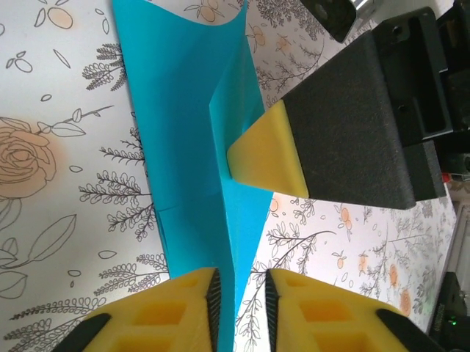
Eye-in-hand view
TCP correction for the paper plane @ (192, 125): left by 26 millimeters / up by 30 millimeters
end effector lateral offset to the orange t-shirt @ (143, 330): orange t-shirt not found
